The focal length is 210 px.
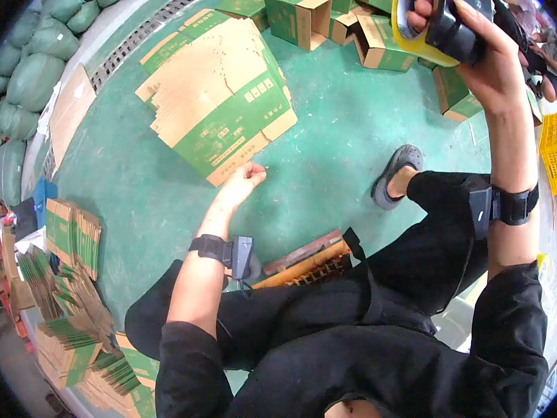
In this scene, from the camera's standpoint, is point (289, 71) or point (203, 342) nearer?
point (203, 342)

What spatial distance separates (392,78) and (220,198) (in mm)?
826

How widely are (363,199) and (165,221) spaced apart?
0.708 metres

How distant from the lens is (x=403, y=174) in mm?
527

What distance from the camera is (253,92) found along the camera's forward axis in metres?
0.543

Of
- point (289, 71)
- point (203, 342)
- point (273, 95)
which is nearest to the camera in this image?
point (203, 342)

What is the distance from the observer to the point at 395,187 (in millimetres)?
548

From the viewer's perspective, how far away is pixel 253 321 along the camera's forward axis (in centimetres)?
34.7

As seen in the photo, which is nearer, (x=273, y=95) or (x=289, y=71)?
(x=273, y=95)

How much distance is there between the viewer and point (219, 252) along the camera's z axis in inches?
12.14

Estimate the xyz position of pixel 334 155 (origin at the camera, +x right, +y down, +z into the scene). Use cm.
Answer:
(18.2, -17.3, 66.5)

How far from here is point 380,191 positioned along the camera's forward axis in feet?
1.942

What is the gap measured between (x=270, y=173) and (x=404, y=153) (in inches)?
17.59

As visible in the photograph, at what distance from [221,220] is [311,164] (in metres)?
0.427

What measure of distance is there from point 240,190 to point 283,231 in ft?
1.135

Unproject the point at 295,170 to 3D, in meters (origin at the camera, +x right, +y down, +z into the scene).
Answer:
(0.052, -0.124, 0.675)

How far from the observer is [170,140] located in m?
0.520

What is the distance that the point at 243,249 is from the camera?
32.5 cm

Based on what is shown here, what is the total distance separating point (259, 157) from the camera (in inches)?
26.88

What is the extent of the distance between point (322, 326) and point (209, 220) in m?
0.238

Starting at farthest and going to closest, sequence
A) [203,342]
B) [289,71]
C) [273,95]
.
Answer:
[289,71] > [273,95] > [203,342]

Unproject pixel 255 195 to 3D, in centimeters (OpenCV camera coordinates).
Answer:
(-7.4, -4.5, 68.3)
